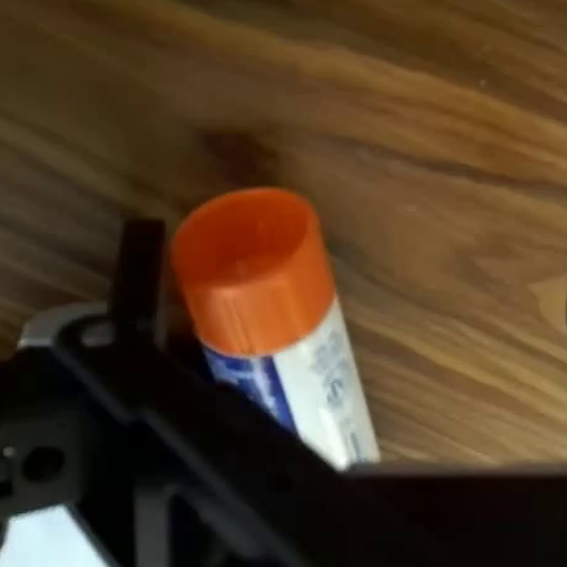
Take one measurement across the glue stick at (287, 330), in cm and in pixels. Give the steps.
Actual span ≈ 2.3 cm
Edge pixels: (205, 353), (342, 316)
Span in the image = √((342 - 205)² + (353 - 316)²) = 142 px
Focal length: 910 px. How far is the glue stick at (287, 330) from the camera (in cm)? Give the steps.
Depth = focal length · actual span / span in the image = 910 · 2.3 / 142 = 14.7 cm
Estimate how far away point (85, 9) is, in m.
0.141
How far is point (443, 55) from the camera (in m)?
0.152
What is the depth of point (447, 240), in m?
0.173
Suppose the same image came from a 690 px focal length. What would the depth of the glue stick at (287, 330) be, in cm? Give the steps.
Depth = focal length · actual span / span in the image = 690 · 2.3 / 142 = 11.2 cm
